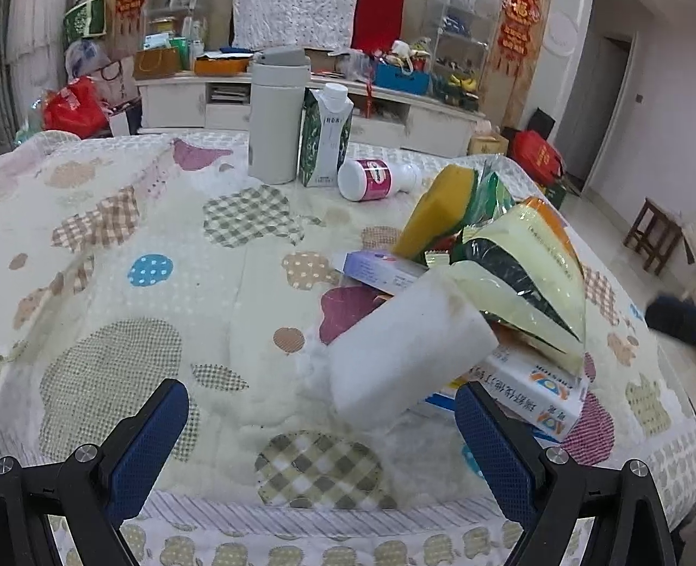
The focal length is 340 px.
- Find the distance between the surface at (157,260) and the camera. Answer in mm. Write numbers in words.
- two hundred fifty-eight millimetres
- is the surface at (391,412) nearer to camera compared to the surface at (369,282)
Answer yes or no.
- yes
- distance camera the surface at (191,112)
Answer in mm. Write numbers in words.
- one thousand five hundred thirty-four millimetres
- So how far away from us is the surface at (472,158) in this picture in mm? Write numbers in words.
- six hundred ninety-four millimetres
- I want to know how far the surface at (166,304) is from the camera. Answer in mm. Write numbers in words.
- two hundred twenty-five millimetres
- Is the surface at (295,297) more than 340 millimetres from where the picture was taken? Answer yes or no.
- no
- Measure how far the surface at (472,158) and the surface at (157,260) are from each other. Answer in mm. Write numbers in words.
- six hundred eighty-one millimetres
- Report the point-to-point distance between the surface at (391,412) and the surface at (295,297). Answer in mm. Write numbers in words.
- one hundred twenty-five millimetres
